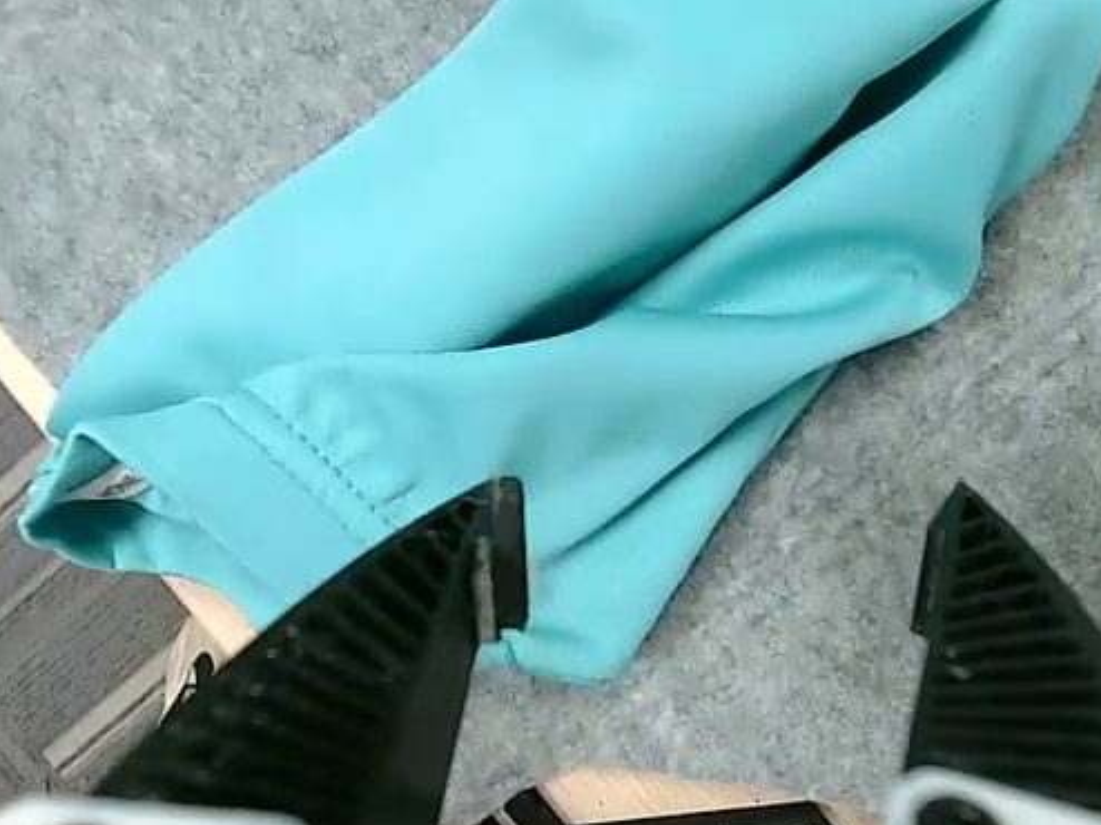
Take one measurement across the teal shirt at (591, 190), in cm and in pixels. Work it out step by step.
Real size ≈ 10.5 cm
Endpoints: (448, 57), (812, 395)
Size in the image = √((812 − 448)² + (395 − 57)²) = 497 px
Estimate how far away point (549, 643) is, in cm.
21.5
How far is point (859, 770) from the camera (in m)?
0.23
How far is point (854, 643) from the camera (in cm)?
23.1
